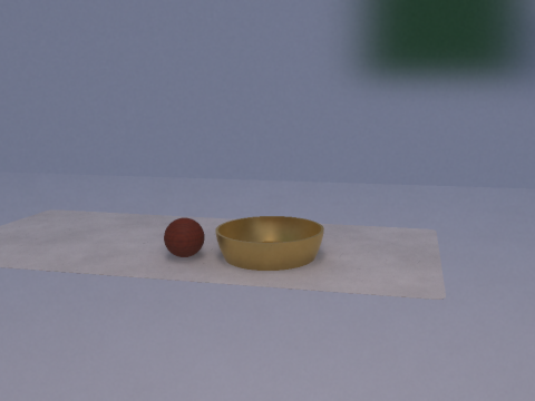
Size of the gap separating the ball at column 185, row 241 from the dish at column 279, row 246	0.5 inches
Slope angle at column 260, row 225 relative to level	77°
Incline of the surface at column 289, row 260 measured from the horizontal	70°
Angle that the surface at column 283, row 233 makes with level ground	71°
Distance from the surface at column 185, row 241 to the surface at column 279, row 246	3.8 inches
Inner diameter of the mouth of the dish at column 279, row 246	4.1 inches
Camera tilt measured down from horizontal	12°
